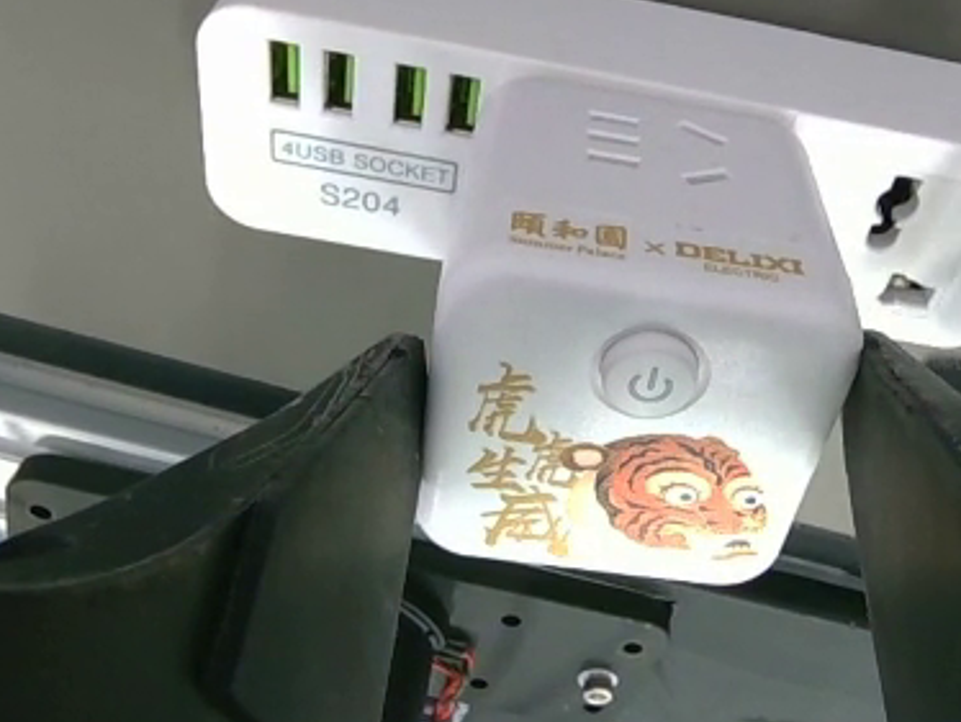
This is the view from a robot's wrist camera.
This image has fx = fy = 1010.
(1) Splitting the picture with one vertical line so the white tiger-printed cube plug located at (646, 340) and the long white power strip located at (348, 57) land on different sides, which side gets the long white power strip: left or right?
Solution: left
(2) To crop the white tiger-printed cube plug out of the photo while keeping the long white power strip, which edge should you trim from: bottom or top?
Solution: bottom
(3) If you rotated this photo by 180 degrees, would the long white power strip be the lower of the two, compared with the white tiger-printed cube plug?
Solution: yes
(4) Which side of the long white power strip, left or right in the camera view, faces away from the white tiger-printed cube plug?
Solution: left
